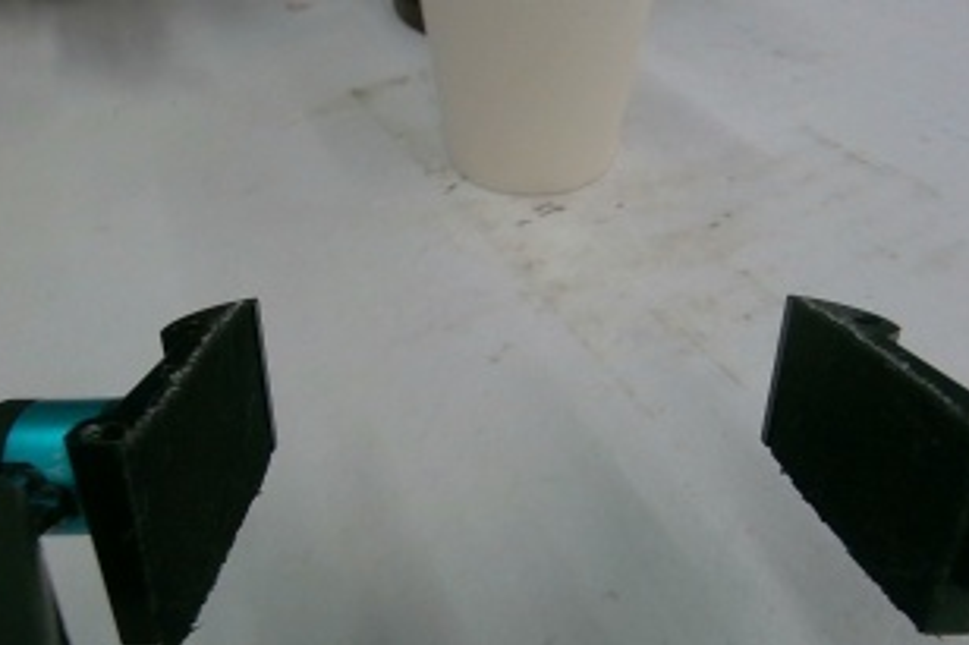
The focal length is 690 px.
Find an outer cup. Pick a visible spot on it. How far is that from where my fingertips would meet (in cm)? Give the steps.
Where the fingertips would meet: at (518, 416), depth ≈ 11.2 cm
Outer cup: at (533, 55), depth ≈ 17.4 cm
Forward = object depth - fingertip depth = 17.4 - 11.2 = 6.2 cm
Right of the fingertips ≈ 0.9 cm
Down from the fingertips ≈ -8.9 cm
Total distance = sqrt(forward^2 + right^2 + down^2) = sqrt(6.2^2 + 0.9^2 + (-8.9)^2) = 10.9 cm
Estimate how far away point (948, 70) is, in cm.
24.9
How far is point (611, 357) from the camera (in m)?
0.160
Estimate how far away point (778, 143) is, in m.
0.220
